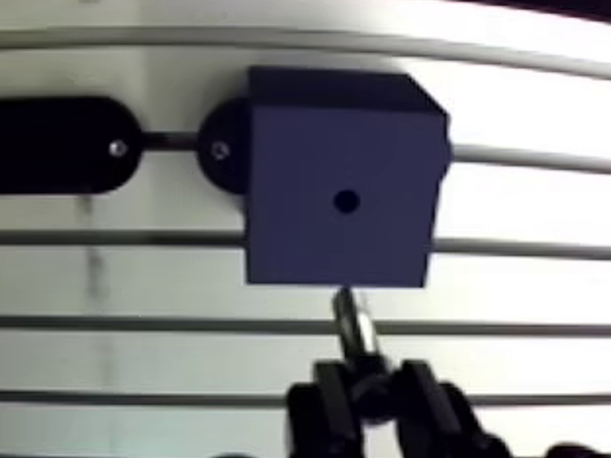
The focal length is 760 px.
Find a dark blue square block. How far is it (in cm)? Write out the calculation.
Location: (351, 126)
Edge pixels: (248, 175), (440, 180)
Size in the image = √((440 − 248)² + (180 − 175)²) = 192 px
Real size ≈ 7.4 cm
Depth = focal length × real size / size in the image = 760 × 7.4 / 192 = 29.3 cm
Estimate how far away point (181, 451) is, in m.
0.440
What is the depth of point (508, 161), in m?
0.353
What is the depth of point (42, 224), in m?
0.364
